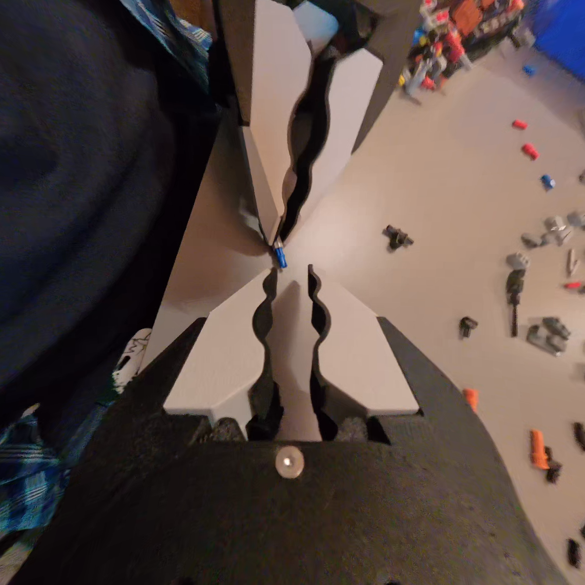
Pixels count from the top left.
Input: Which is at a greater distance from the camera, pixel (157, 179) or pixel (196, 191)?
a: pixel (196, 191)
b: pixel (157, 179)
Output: a
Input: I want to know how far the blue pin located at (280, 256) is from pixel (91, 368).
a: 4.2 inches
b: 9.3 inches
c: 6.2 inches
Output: c
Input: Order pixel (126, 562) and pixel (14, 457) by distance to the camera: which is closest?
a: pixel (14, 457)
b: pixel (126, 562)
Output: b
